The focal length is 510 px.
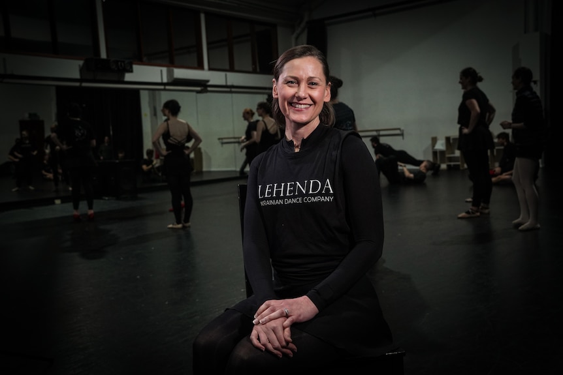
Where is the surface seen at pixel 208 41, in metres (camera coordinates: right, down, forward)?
(-1.83, -3.64, 12.61)

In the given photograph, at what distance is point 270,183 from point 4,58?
29.4 ft

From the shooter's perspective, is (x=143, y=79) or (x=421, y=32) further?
(x=421, y=32)

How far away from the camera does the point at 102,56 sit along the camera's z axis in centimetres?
1001

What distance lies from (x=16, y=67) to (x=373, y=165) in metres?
9.12

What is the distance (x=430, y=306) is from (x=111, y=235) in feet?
12.7

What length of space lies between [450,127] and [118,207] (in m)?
8.20

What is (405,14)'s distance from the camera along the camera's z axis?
12844mm

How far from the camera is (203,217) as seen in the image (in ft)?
21.3

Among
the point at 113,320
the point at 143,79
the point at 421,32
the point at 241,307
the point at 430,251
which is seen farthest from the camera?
the point at 421,32

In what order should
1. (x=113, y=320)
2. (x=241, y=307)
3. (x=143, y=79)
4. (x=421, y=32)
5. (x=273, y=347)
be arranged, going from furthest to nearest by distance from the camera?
1. (x=421, y=32)
2. (x=143, y=79)
3. (x=113, y=320)
4. (x=241, y=307)
5. (x=273, y=347)

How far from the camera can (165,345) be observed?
2.43 metres

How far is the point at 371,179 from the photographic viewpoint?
1387 millimetres

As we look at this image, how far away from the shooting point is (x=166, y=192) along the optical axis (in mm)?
10359

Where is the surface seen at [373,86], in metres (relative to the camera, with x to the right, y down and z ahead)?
(2.45, -2.71, 13.56)

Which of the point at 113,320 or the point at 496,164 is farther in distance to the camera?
the point at 496,164

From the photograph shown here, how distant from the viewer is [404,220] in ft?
17.8

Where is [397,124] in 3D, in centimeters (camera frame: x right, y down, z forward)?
(303, -166, 1328)

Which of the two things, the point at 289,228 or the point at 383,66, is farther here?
the point at 383,66

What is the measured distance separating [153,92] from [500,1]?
8.07 meters

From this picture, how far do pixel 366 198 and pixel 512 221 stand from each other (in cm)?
415

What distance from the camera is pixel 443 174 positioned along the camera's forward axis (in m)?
10.8

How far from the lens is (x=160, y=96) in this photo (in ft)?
37.9
